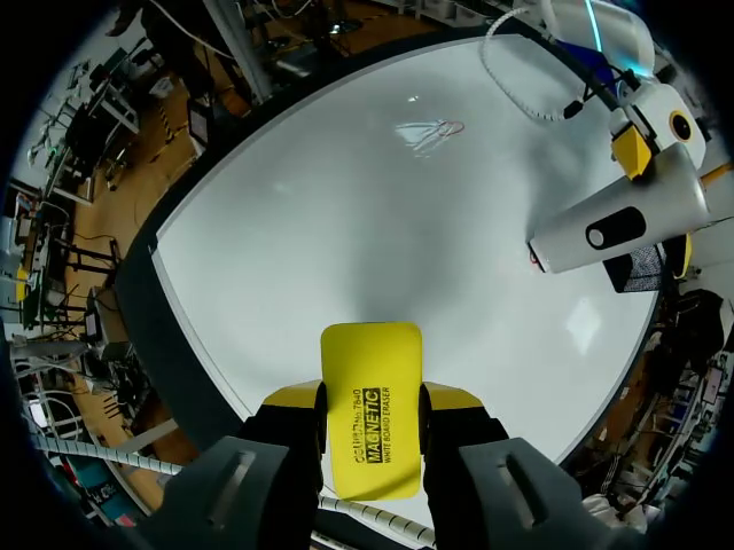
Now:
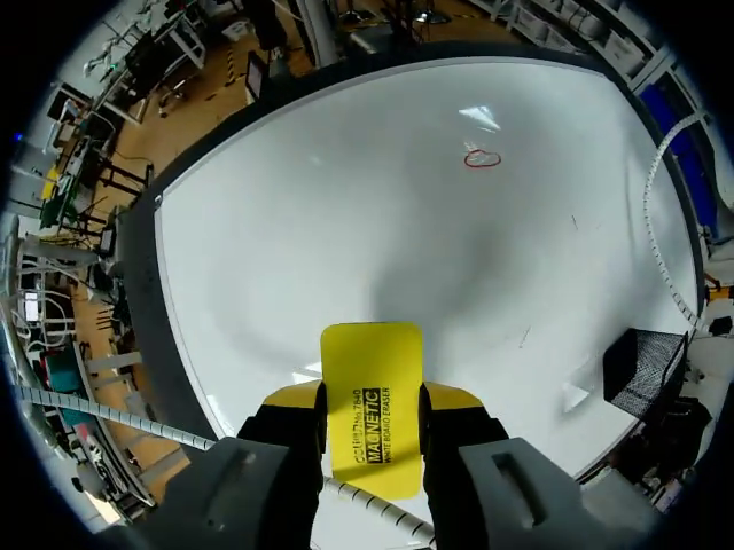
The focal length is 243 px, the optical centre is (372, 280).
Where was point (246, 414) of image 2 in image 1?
hidden
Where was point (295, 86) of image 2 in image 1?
[267, 106]
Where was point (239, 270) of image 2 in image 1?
[268, 275]
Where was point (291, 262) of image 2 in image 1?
[321, 249]
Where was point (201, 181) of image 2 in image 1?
[198, 209]
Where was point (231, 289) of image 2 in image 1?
[263, 295]
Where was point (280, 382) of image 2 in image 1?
hidden
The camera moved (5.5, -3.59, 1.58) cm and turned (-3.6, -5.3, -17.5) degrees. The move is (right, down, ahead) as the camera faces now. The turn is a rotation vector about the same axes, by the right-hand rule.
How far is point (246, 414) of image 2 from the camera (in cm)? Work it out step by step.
Same point in image 1: hidden, so can't triangulate
Depth ≈ 19.6 cm
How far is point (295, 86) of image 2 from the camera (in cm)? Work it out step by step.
Same point in image 1: (267, 106)
Lens distortion: too large to triangulate
Depth ≈ 21.6 cm
